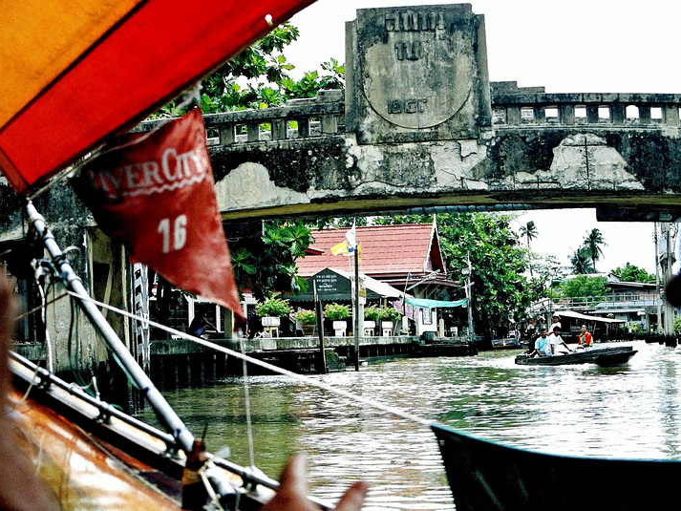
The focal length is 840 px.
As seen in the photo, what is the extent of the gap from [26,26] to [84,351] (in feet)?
23.5

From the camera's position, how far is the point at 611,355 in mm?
21723

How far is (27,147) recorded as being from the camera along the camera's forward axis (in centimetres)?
524

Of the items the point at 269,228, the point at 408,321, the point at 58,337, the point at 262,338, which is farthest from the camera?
the point at 408,321

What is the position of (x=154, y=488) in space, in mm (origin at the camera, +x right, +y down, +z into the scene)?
(-809, 1013, 3664)

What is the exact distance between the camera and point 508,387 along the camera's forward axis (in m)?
16.4

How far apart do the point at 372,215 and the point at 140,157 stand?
9053 millimetres

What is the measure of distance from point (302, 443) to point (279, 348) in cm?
1295

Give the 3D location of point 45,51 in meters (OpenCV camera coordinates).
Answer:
(-1.49, -1.03, 4.25)

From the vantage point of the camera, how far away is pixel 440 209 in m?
12.3

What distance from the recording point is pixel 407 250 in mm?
40322

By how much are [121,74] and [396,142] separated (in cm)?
623

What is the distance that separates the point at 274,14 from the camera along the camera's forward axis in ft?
11.8

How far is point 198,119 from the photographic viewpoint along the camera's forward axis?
4.04 meters

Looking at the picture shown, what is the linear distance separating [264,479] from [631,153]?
8139 mm

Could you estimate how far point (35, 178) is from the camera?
5.60 meters

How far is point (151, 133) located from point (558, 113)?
7.62m

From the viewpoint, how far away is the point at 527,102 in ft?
34.3

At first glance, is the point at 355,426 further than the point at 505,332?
No

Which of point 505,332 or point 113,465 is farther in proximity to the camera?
point 505,332

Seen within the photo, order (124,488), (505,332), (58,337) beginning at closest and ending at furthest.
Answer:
(124,488) < (58,337) < (505,332)

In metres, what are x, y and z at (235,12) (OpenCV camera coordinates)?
(-0.45, -1.04, 3.63)

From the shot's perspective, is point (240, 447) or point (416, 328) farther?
point (416, 328)
